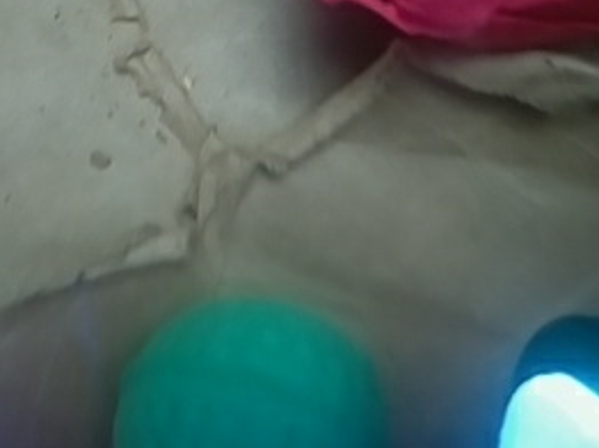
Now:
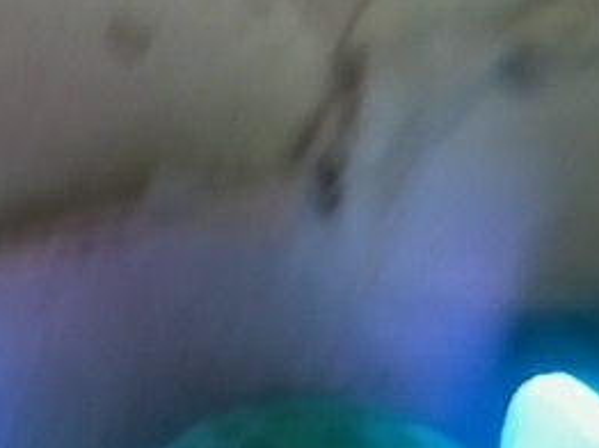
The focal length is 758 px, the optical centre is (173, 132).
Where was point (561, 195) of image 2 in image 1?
[309, 224]
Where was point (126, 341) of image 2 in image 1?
[103, 309]
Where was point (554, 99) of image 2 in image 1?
[301, 178]
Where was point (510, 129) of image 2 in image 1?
[282, 193]
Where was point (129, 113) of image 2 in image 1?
[101, 193]
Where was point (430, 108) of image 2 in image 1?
[244, 185]
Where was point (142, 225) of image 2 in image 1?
[109, 248]
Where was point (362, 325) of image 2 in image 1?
[219, 295]
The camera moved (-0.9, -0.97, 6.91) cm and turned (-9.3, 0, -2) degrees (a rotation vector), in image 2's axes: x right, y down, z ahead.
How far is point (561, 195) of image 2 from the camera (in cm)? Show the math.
In image 1: (309, 224)
Lens distortion: too large to triangulate
Depth by eye ~ 6.1 cm
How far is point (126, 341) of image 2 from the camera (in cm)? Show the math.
In image 1: (103, 309)
Lens distortion: small
With the camera's turn undone = (103, 309) rotated by (9.3, 0, 2) degrees = (101, 180)
Shift in y = 180 - 341 = -161 px
Pixels from centre = 180 - 132 = 48 px
Depth = (focal length * move down - pixels from centre * move ahead) / shift = (758 * (-0.97) - 48 * 6.91) / (-161) = (-735.26 - 331.68) / (-161) = -1066.94 / (-161) = 6.6 cm
